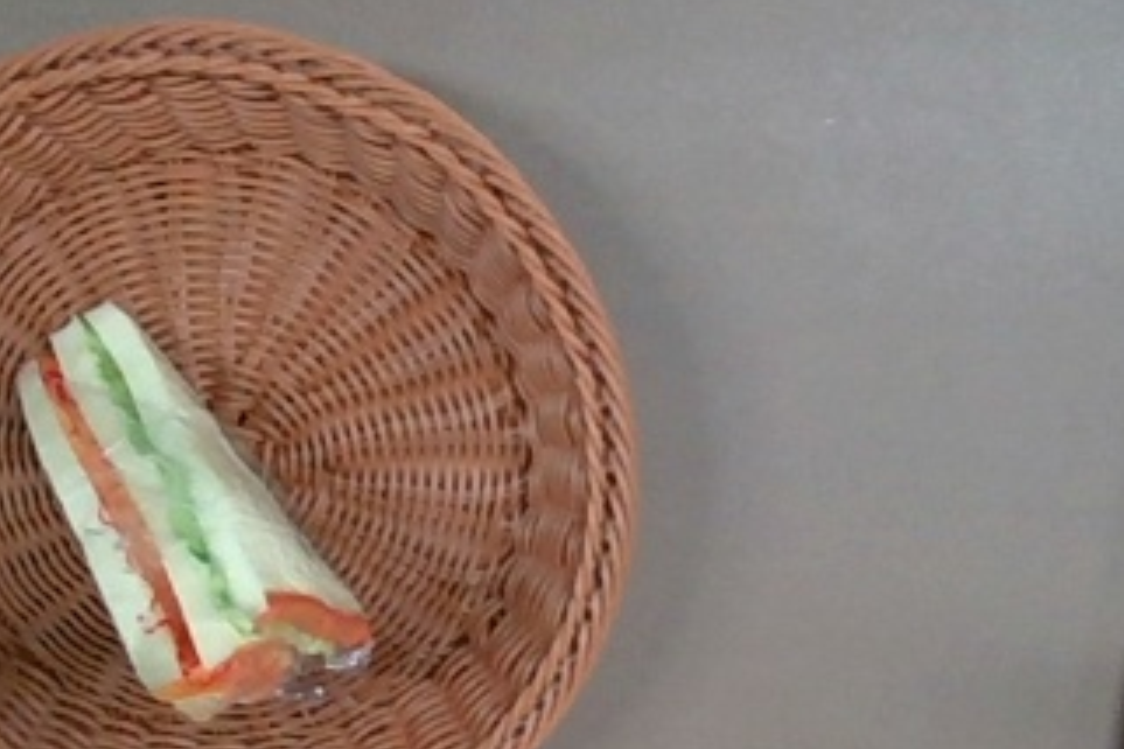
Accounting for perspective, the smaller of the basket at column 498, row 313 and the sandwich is the sandwich.
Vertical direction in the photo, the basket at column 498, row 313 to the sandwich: down.
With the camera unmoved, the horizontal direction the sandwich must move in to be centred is right.
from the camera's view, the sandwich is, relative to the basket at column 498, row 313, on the left.
